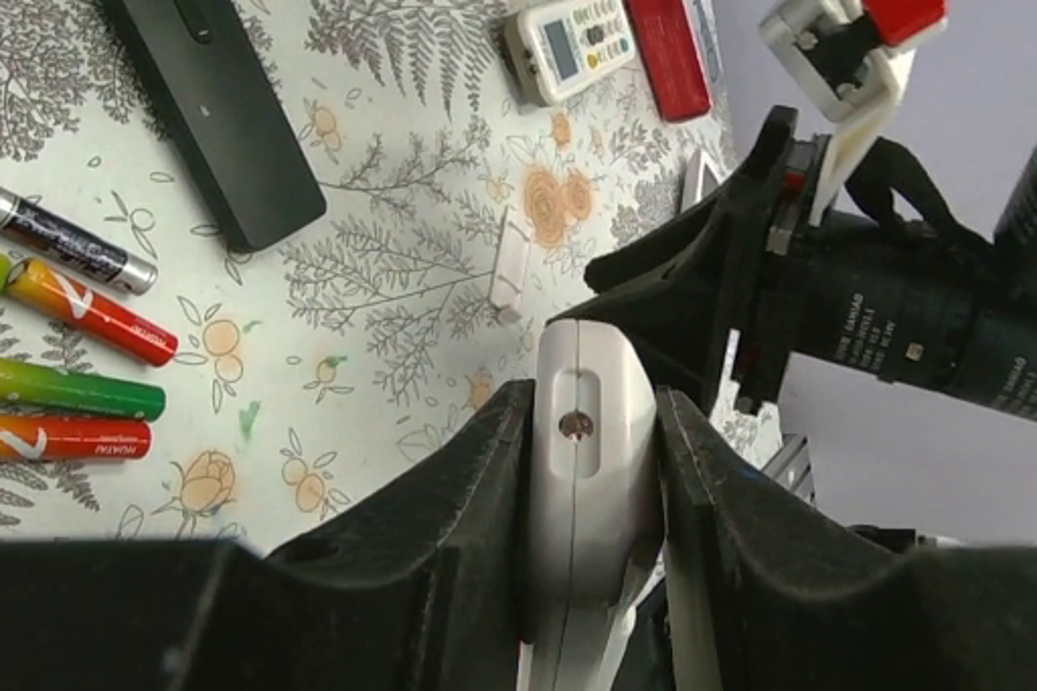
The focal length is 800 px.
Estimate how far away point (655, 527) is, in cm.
11.6
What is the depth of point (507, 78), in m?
0.411
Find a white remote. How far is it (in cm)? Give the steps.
Location: (582, 43)
Endpoints: (557, 2), (585, 87)
Apparent size = sqrt((585 - 557)**2 + (87 - 2)**2) = 89 px
Actual size ~ 4.6 cm
Depth = focal length * actual size / apparent size = 800 * 4.6 / 89 = 41.3 cm
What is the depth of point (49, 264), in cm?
20.2
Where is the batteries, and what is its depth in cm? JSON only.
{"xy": [73, 388], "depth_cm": 19.5}
